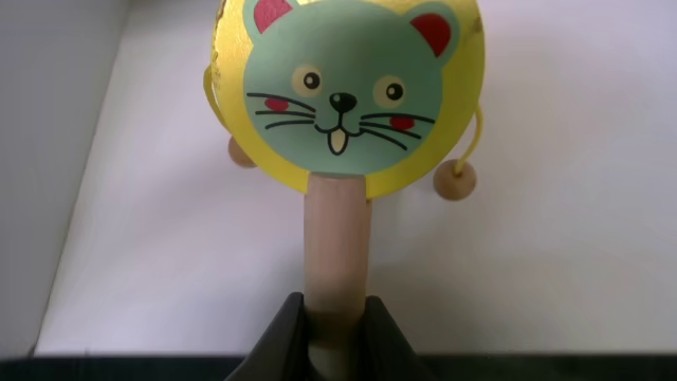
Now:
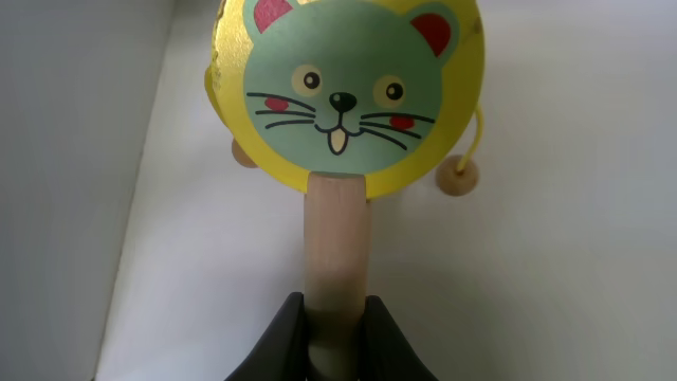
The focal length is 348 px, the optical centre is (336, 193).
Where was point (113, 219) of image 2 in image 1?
[60, 192]
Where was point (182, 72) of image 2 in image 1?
[135, 54]
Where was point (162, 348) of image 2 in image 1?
[106, 315]
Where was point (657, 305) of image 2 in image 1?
[570, 248]
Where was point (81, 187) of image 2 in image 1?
[23, 157]
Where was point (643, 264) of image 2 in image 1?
[559, 212]
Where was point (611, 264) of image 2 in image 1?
[532, 214]
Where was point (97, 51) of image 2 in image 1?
[42, 27]
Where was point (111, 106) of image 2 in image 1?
[58, 82]
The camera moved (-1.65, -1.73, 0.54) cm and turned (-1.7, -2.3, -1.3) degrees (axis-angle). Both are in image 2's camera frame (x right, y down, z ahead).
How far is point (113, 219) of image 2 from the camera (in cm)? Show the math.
In image 1: (60, 192)
Lens distortion: small
Without the rotation = (60, 192) rotated by (1.7, 2.3, 1.3) degrees = (82, 176)
Parallax in y = 176 - 219 = -43 px
Pixels from centre = 176 - 193 = -17 px
Depth = (focal length * move down - pixels from centre * move ahead) / parallax = (348 * (-1.73) - (-17) * 0.54) / (-43) = (-602.04 - (-9.18)) / (-43) = -592.86 / (-43) = 13.8 cm
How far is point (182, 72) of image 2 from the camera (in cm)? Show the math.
In image 1: (135, 54)
Lens distortion: small
Without the rotation = (135, 54) rotated by (1.7, 2.3, 1.3) degrees = (154, 41)
Parallax in y = 41 - 72 = -31 px
Pixels from centre = 41 - 193 = -152 px
Depth = (focal length * move down - pixels from centre * move ahead) / parallax = (348 * (-1.73) - (-152) * 0.54) / (-31) = (-602.04 - (-82.08)) / (-31) = -519.96 / (-31) = 16.8 cm
